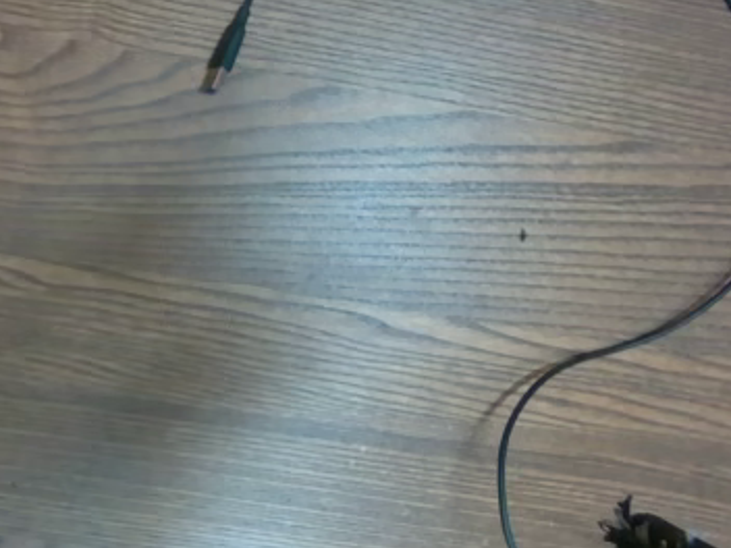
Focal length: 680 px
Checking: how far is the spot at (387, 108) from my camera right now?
38.9 centimetres
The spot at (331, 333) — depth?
39.0 centimetres
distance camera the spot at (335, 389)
39.2 centimetres
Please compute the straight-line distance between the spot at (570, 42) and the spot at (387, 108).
11.3 centimetres
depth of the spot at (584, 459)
42.4 centimetres
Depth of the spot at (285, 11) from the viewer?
37.6 centimetres
